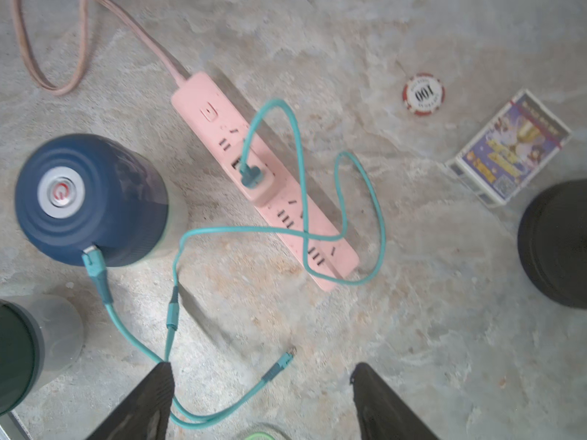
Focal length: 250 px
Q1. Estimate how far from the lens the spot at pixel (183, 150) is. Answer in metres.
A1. ~0.260 metres

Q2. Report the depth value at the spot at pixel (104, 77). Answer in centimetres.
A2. ~26.2 centimetres

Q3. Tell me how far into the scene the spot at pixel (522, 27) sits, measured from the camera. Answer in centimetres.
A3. ~30.3 centimetres

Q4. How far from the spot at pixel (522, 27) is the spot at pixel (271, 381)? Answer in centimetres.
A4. ~43.0 centimetres

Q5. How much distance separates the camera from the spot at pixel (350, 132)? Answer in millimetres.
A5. ~277 millimetres

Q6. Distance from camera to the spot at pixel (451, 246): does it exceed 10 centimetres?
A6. yep

